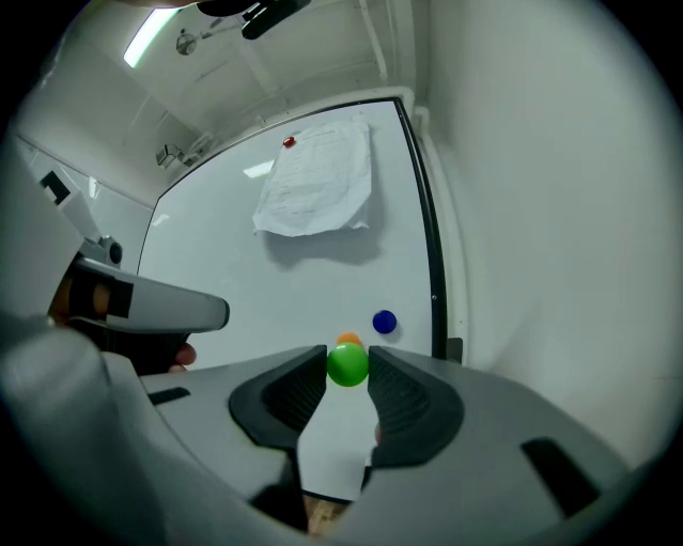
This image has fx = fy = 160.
(1) How far back from the lens is point (234, 291)?
[A] 15.4 cm
[B] 26.6 cm
[C] 8.9 cm
Solution: [B]
(2) Tell me the distance between the camera and point (242, 359).
[A] 111.2 cm
[B] 11.1 cm
[C] 51.6 cm
[D] 24.0 cm
Solution: [D]
(3) how far away is point (386, 280) from the camera in this shot
[A] 72.4 cm
[B] 38.7 cm
[C] 20.7 cm
Solution: [C]
(4) Tell me the distance between the camera and point (305, 264).
[A] 40.0 cm
[B] 23.9 cm
[C] 8.6 cm
[D] 14.3 cm
Solution: [B]
